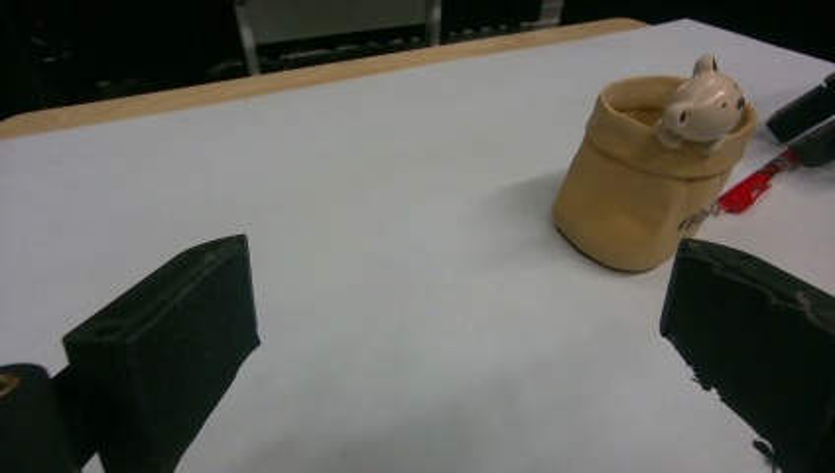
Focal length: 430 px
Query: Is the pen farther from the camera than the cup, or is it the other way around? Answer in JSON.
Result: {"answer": "pen"}
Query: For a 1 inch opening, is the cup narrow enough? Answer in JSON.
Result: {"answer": false}
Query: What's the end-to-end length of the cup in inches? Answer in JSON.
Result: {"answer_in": 4}
